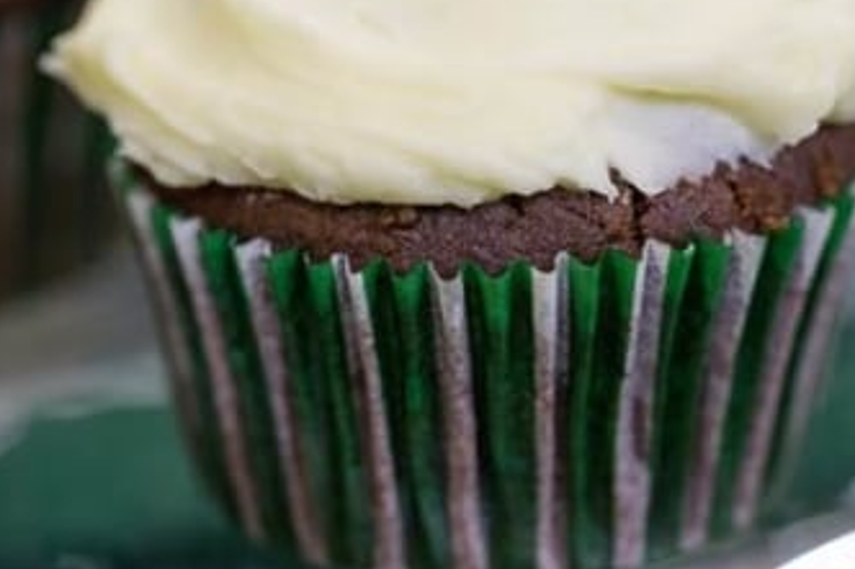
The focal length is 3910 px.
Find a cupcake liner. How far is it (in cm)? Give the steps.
Pixel: (493, 392)
Opposite edges: (176, 400), (817, 377)
Apparent size = √((817 − 176)² + (400 − 377)²) = 641 px
Actual size ≈ 6.0 cm
Distance = focal length × actual size ÷ apparent size = 3910 × 6.0 ÷ 641 = 36.6 cm
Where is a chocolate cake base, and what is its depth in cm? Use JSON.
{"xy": [547, 212], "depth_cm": 34.7}
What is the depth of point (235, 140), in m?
0.35
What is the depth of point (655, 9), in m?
0.35
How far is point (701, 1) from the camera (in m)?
0.35
